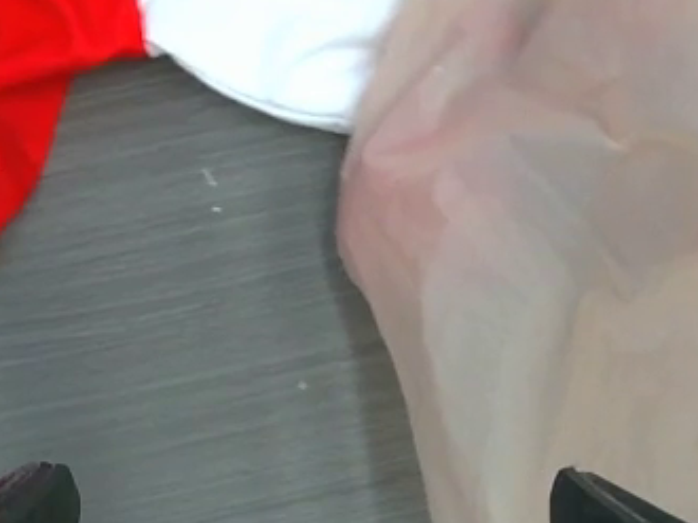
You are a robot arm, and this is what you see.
1. Robot, is the crinkly translucent cream-white plastic bag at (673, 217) under 30 cm from your finger tips? Write 1 for yes and 0 for no.
1
